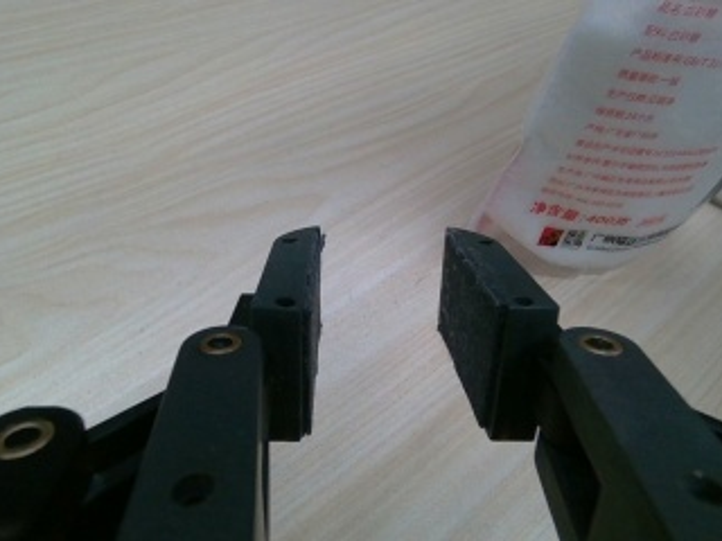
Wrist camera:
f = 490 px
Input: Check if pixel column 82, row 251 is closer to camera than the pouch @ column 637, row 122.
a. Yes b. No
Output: b
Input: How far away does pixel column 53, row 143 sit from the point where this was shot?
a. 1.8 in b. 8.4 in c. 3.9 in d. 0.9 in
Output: b
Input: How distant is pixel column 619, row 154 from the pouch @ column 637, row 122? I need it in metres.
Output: 0.011 m
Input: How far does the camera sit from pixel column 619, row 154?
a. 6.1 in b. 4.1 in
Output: a
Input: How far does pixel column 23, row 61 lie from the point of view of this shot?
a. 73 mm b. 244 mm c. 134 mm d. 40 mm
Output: b
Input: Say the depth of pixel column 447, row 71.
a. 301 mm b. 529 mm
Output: a
